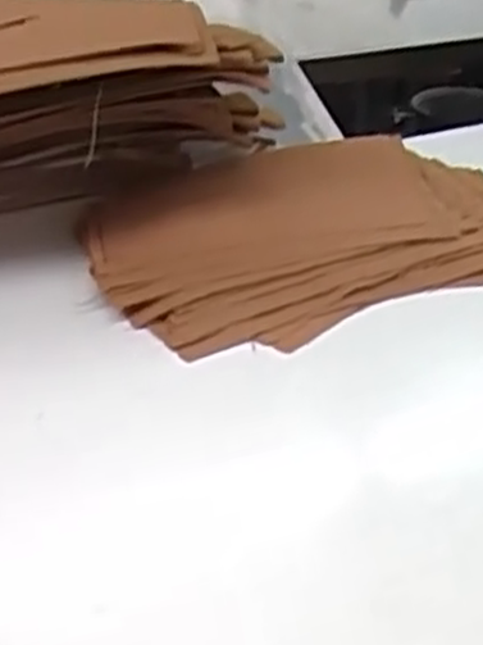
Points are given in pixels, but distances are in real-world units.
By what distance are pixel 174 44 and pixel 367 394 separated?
0.21 meters

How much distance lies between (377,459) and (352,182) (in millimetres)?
193

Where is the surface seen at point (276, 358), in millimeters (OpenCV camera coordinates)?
(17, 17, 462)

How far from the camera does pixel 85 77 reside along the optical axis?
49.9cm

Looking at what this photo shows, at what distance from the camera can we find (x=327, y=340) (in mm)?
473

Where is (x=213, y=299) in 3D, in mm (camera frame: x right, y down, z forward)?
(-14, -12, 490)

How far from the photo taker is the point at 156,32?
1.682ft

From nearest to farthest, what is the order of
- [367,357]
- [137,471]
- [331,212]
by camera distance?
[137,471], [367,357], [331,212]

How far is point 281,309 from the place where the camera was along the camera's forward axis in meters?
0.49

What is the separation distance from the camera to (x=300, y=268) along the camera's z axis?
504 mm

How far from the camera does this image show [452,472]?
0.45 metres

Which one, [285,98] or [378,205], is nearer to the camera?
[378,205]

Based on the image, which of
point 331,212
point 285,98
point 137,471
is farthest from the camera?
point 285,98

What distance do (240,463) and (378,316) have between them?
0.375 ft

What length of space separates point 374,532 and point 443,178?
24.9cm

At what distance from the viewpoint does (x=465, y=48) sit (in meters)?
1.01

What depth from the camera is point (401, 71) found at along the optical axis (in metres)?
1.06

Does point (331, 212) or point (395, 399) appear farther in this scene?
point (331, 212)

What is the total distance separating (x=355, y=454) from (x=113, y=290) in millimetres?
155

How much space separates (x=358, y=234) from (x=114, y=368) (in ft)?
0.52

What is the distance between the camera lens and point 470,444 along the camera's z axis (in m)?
0.46

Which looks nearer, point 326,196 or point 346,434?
point 346,434

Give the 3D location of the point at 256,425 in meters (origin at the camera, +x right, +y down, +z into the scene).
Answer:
(0.007, 0.047, 0.441)
